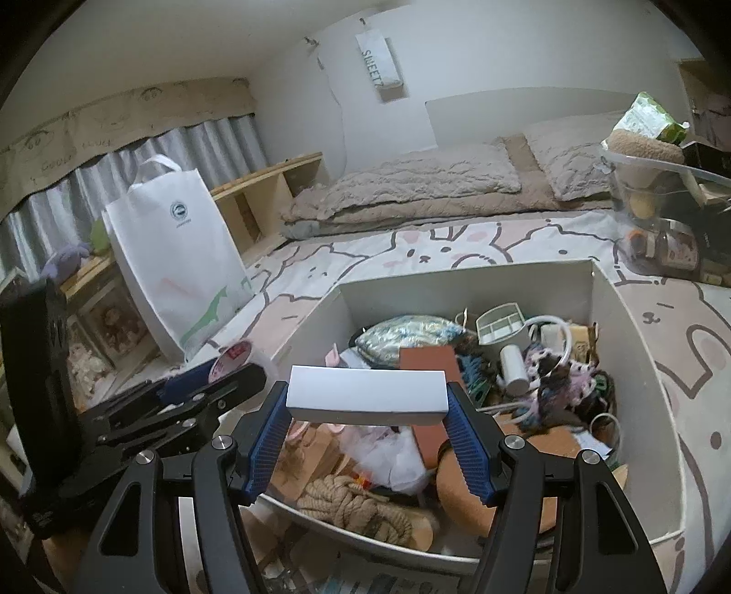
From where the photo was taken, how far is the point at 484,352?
0.232 metres

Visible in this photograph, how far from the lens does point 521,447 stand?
0.223 ft

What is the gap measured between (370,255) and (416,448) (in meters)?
0.580

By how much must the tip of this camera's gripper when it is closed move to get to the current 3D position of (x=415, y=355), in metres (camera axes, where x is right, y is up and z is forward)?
(0.036, 0.004, 0.091)

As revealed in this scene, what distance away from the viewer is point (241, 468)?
64 millimetres

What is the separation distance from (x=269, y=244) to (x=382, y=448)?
1015 millimetres

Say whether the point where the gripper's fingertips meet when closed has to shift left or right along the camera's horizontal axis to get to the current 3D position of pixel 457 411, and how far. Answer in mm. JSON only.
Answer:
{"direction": "right", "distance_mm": 31}

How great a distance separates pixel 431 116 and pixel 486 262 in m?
0.873

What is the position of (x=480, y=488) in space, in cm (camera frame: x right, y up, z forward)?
(3.2, -4.9, 6.4)

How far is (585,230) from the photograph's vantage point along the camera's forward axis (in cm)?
46.8

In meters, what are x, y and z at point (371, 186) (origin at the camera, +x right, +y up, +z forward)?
(0.011, 0.412, 0.842)

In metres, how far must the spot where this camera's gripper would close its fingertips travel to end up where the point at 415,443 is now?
0.074

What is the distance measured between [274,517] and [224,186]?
907mm

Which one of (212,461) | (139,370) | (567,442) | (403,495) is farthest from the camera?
(139,370)

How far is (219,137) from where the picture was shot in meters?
1.019

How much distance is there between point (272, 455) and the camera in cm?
8.3

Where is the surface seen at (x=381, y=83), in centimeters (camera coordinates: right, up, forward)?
(5.2, 92.8, 85.4)

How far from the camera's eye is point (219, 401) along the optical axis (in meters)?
0.127

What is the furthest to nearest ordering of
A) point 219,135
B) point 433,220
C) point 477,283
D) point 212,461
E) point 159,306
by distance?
point 219,135 → point 433,220 → point 159,306 → point 477,283 → point 212,461

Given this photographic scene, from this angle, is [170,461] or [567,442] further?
[567,442]

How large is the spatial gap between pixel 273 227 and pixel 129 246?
0.812 metres

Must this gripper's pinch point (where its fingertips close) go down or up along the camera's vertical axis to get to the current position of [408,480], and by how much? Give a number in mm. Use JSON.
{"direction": "down", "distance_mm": 69}

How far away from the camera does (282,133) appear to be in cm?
121.9

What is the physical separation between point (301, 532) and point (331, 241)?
2.569ft

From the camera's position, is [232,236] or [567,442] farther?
[232,236]

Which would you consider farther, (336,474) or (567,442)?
(336,474)

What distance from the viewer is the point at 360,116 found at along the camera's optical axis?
1.058 m
